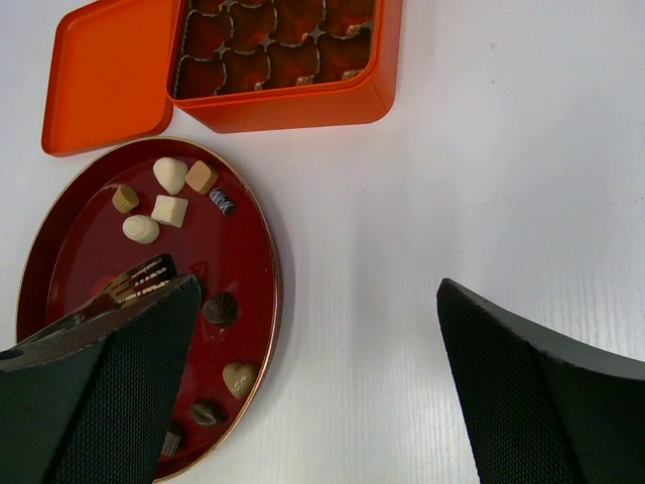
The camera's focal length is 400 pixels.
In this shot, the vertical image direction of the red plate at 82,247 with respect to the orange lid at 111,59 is down.
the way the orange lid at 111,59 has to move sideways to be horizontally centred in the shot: right.
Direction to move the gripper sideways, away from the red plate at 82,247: right.
